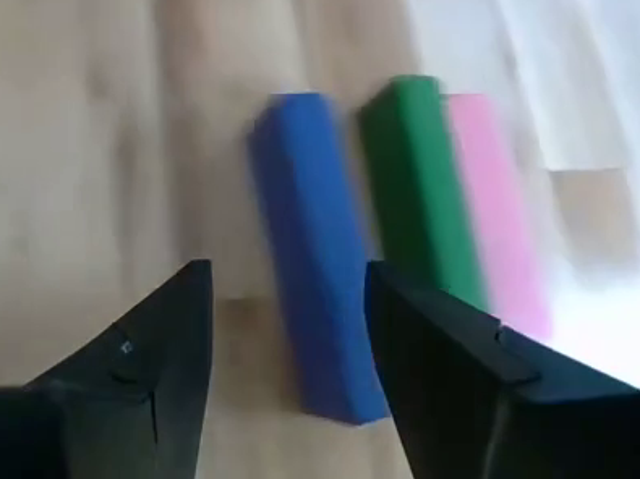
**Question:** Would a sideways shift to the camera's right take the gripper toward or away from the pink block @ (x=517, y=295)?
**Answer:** toward

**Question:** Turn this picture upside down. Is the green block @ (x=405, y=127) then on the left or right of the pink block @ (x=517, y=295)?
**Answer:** right

